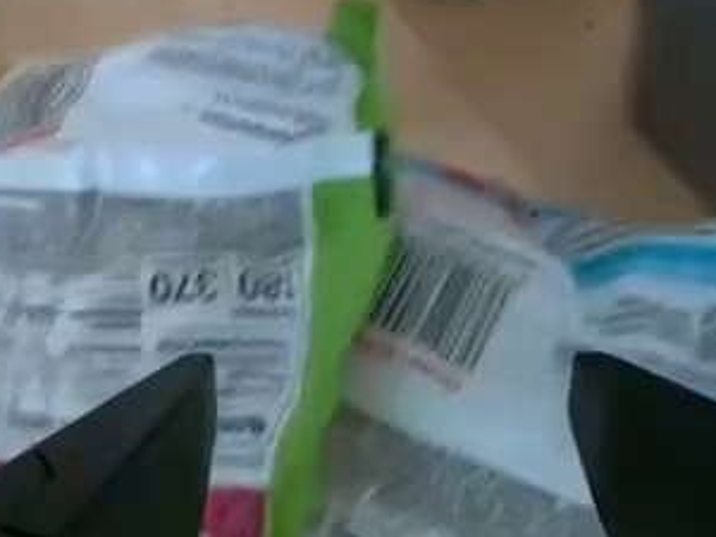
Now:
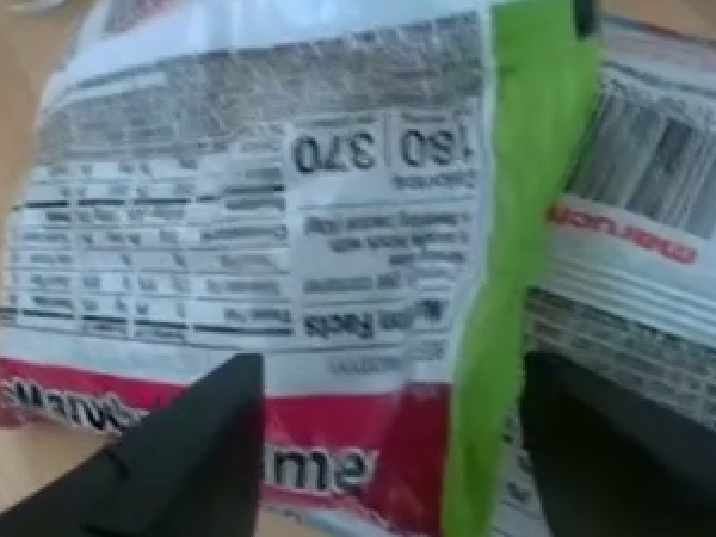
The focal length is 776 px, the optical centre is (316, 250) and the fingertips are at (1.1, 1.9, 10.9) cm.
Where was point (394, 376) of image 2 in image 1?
[224, 477]
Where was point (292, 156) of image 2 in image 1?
[148, 287]
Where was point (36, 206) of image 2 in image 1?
out of view
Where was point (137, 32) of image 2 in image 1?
[18, 158]
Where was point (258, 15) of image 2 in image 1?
[125, 170]
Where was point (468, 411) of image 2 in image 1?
[278, 514]
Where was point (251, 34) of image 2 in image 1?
[118, 184]
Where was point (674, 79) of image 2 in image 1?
[462, 232]
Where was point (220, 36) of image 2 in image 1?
[92, 181]
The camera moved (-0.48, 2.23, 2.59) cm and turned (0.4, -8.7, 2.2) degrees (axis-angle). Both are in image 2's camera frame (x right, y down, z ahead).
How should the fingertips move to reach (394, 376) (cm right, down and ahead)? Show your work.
Match in image 1: (224, 477)
Lens distortion: small
Without the rotation = (224, 477) rotated by (-0.4, 8.7, -2.2) degrees = (351, 483)
Disparity in y = 483 - 376 = 107 px
Pixels from centre = 483 - 250 = 233 px
Depth = (focal length · move down - pixels from centre · move ahead) / disparity = (776 · 2.23 - 233 · 2.59) / 107 = (1730.48 - 603.47) / 107 = 1127.01 / 107 = 10.5 cm
Right of the camera = (x - centre x) · depth / focal length = (394 - 316) · 10.5 / 776 = 1.1 cm
Down from the camera = (y - centre y) · depth / focal length = (376 - 250) · 10.5 / 776 = 1.7 cm
Offset = (right, down, depth) - fingertips = (1.1, 1.7, 10.5) - (1.1, 1.9, 10.9) = (0.0, -0.2, -0.4) cm
Between the fingers? yes
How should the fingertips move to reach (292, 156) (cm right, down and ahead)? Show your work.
Match in image 1: (148, 287)
Lens distortion: small
Without the rotation = (148, 287) rotated by (-0.4, 8.7, -2.2) degrees = (270, 296)
Disparity in y = 296 - 156 = 140 px
Pixels from centre = 296 - 250 = 46 px
Depth = (focal length · move down - pixels from centre · move ahead) / disparity = (776 · 2.23 - 46 · 2.59) / 140 = (1730.48 - 119.14) / 140 = 1611.34 / 140 = 11.5 cm
Right of the camera = (x - centre x) · depth / focal length = (292 - 316) · 11.5 / 776 = -0.4 cm
Down from the camera = (y - centre y) · depth / focal length = (156 - 250) · 11.5 / 776 = -1.4 cm
Offset = (right, down, depth) - fingertips = (-0.4, -1.4, 11.5) - (1.1, 1.9, 10.9) = (-1.5, -3.3, 0.6) cm
Between the fingers? no
